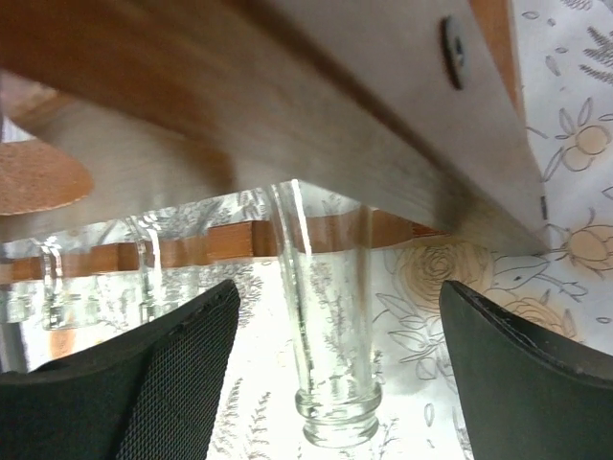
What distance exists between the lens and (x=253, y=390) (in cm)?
21.7

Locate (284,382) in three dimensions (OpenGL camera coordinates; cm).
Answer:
(-1.0, -7.6, -20.6)

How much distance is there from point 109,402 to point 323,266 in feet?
0.24

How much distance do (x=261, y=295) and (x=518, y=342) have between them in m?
0.15

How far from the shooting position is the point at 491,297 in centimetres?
15.4

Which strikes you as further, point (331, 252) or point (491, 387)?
point (331, 252)

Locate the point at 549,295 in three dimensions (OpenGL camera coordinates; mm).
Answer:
(88, -24, -142)

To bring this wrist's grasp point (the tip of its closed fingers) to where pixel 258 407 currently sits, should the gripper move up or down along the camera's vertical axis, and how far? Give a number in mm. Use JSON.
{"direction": "down", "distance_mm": 71}

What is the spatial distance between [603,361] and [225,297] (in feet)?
0.33

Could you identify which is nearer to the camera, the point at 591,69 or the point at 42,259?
the point at 591,69

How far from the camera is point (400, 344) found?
0.17 metres

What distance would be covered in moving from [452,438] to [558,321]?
6.2cm

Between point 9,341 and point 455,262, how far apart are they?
1.297 feet

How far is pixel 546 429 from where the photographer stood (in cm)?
6.9

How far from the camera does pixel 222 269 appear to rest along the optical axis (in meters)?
0.24

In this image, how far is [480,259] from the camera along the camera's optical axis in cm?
15.8

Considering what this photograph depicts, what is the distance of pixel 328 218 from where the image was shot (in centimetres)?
12.8

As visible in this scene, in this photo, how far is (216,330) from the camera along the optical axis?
0.12 meters

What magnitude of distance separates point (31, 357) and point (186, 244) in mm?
236

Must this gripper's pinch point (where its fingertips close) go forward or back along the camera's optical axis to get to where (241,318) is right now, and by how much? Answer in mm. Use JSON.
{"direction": "forward", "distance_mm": 79}

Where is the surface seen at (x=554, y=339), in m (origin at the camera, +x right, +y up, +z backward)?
(0.053, -0.024, -0.084)

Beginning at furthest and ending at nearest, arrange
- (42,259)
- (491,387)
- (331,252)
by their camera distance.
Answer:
1. (42,259)
2. (331,252)
3. (491,387)

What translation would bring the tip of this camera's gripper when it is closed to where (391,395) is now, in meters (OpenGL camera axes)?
(0.024, -0.050, -0.024)

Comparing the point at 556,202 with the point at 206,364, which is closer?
the point at 206,364

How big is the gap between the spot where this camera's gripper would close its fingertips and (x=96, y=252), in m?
0.17

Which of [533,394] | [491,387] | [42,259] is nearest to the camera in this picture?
[533,394]

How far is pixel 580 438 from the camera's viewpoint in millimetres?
59
